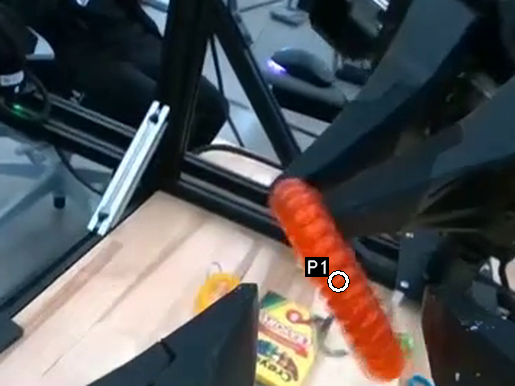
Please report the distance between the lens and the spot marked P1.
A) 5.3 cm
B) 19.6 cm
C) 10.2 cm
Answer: C)
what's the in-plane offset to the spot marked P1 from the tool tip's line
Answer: left by 0.2 cm and up by 0.8 cm
